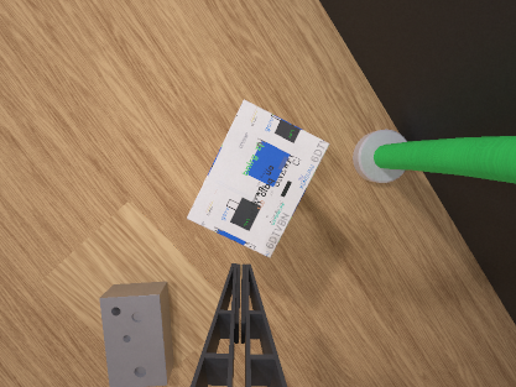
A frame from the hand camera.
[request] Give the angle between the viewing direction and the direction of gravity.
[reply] about 9 deg
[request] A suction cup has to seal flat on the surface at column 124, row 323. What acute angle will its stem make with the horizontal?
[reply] about 90 deg
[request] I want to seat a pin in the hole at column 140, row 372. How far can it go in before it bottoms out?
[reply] about 0.007 meters
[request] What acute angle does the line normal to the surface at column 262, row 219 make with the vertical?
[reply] about 0 deg
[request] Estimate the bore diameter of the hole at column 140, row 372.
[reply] about 0.020 meters
